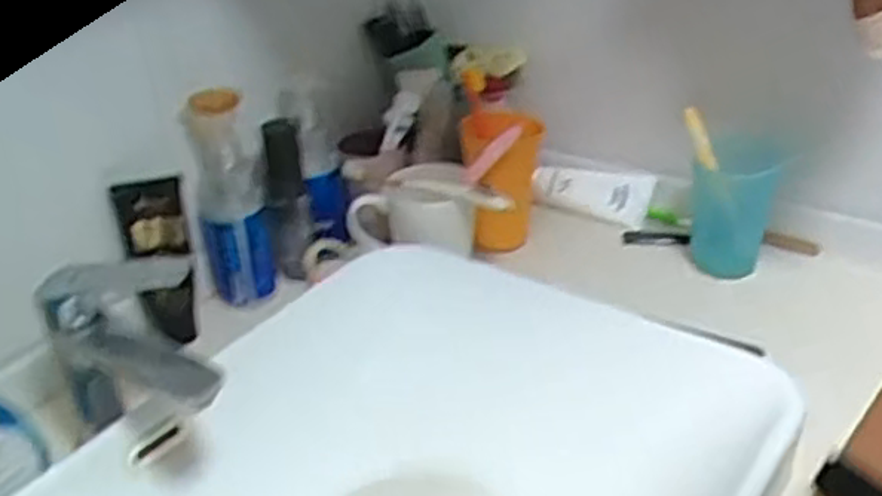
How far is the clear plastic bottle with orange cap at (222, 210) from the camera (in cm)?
82.4
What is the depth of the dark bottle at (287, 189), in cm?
85.2
